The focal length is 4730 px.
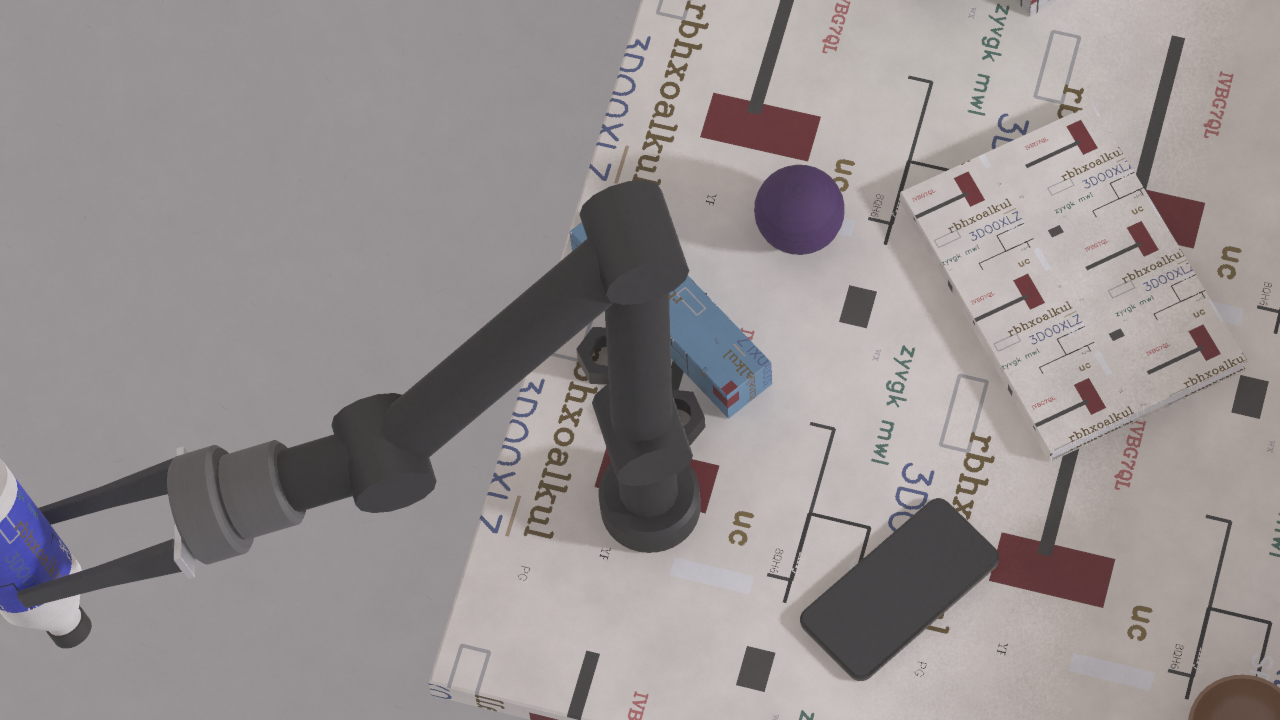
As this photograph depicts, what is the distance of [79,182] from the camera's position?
4.403 meters

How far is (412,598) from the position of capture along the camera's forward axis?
4216 mm

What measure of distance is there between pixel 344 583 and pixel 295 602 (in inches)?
1.84

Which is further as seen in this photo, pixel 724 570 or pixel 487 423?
pixel 487 423

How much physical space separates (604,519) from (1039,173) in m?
0.437

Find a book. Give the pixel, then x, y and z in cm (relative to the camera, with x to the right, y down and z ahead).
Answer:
[1072, 282], at (32.8, -5.9, 358.9)

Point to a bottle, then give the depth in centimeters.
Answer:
[34, 566], 326.2 centimeters

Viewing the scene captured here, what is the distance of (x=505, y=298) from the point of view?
4334mm

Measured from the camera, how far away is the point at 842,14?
3713mm

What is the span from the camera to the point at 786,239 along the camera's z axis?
141.01 inches

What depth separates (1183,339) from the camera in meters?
3.565

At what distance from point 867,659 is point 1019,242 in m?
0.356

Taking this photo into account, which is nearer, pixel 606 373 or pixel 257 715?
pixel 606 373

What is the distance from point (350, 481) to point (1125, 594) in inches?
24.83

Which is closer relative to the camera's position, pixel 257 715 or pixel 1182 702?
pixel 1182 702

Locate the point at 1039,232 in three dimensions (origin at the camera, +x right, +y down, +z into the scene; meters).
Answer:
(0.305, -0.097, 3.608)

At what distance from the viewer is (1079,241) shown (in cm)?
360.3

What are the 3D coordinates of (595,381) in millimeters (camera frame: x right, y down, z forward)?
(-34, 16, 3585)

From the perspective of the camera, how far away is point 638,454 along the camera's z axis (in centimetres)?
337.4
